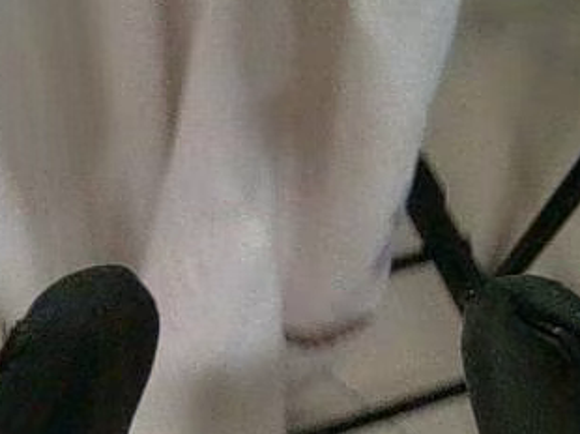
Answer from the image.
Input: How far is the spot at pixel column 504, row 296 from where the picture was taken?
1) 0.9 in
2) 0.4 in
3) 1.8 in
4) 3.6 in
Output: 4) 3.6 in
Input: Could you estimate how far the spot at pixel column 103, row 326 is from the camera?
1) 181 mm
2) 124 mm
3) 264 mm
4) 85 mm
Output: 4) 85 mm
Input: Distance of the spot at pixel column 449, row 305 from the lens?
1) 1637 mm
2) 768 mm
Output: 2) 768 mm
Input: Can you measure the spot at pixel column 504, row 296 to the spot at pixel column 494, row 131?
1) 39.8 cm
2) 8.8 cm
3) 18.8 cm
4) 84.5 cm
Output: 4) 84.5 cm
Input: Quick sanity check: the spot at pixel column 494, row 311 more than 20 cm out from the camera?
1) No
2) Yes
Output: 1) No
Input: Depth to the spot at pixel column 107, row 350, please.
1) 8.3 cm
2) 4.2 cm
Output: 1) 8.3 cm
